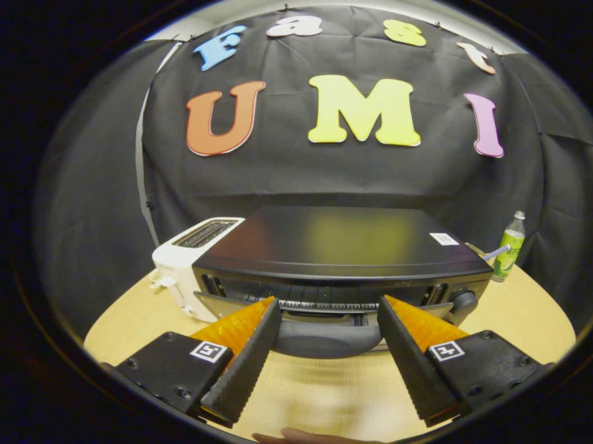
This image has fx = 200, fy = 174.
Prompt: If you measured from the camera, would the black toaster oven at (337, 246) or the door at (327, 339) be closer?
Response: the door

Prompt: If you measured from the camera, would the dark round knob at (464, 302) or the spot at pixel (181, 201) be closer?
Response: the dark round knob at (464, 302)

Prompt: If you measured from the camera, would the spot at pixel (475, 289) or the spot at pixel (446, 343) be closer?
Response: the spot at pixel (446, 343)

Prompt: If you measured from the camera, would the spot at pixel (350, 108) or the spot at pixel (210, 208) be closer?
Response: the spot at pixel (350, 108)

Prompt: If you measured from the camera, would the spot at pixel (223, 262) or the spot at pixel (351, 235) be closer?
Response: the spot at pixel (223, 262)

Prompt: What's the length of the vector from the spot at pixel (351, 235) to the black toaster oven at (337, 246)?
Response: About 3.7 cm, straight-line.

